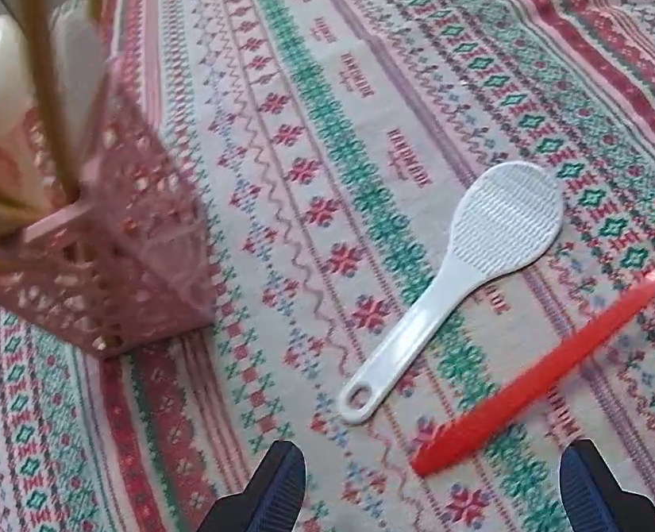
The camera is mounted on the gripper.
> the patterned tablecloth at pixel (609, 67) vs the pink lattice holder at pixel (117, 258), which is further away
the patterned tablecloth
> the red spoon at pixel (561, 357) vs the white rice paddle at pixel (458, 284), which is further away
the white rice paddle
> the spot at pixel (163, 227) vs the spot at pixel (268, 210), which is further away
the spot at pixel (268, 210)
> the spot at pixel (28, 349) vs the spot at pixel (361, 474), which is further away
the spot at pixel (28, 349)
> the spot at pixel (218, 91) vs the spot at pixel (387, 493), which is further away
the spot at pixel (218, 91)
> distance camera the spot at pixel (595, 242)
19.4 cm
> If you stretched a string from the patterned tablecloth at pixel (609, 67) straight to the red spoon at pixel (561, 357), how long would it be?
19.3 cm
